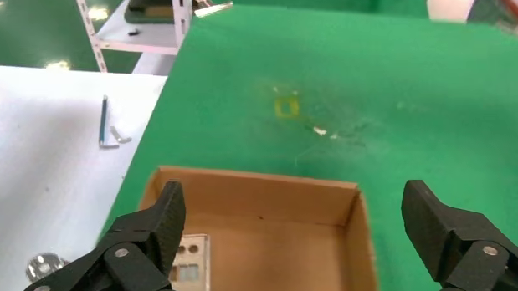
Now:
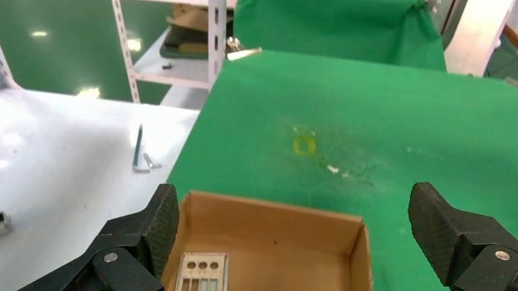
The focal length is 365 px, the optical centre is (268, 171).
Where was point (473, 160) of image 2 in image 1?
[469, 113]
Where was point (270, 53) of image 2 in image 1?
[242, 8]
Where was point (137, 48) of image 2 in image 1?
[104, 17]
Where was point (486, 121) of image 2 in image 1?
[479, 70]
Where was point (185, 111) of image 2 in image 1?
[152, 78]
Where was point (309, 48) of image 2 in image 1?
[284, 3]
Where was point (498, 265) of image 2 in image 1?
on the gripper
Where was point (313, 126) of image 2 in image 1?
[295, 85]
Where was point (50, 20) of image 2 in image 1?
out of view
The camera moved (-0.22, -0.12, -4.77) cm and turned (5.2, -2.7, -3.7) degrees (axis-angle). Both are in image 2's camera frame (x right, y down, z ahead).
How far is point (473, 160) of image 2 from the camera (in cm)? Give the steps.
In image 1: (469, 113)
Lens distortion: small
Corrected for the turn = (469, 113) rotated by (-5.2, 2.7, 3.7) degrees = (492, 159)
Shift in x = 492 − 473 = 19 px
Pixels from centre = 492 − 268 = 224 px
Depth = (focal length × move right − pixels from centre × move ahead) / shift = (365 × (-0.22) − 224 × (-4.77)) / 19 = (-80.3 − (-1068.48)) / 19 = 988.18 / 19 = 52.0 cm
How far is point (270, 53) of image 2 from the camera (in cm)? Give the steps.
In image 1: (242, 8)
Lens distortion: small
Corrected for the turn = (242, 8) rotated by (-5.2, 2.7, 3.7) degrees = (269, 46)
Shift in y = 46 − 53 = -7 px, too small to triangulate
Depth by eye ≈ 73.3 cm
